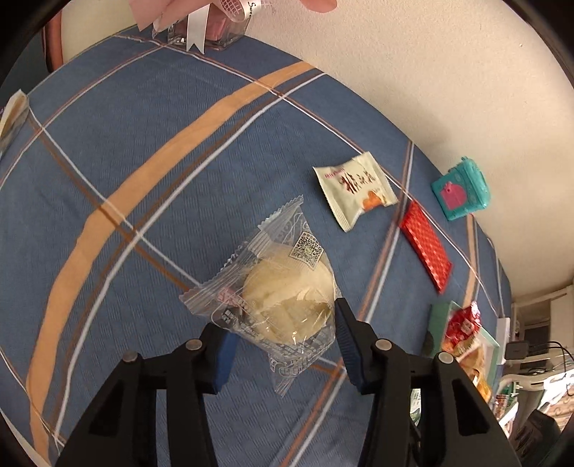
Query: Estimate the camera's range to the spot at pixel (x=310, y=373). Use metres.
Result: 0.16 metres
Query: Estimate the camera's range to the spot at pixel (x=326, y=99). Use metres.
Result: 0.26 metres
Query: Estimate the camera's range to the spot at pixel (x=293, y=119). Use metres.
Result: 0.22 metres
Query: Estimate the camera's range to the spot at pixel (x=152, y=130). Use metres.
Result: 0.16 metres
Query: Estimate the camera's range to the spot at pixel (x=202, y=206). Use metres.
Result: 0.16 metres
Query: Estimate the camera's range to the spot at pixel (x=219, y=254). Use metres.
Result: 0.16 metres
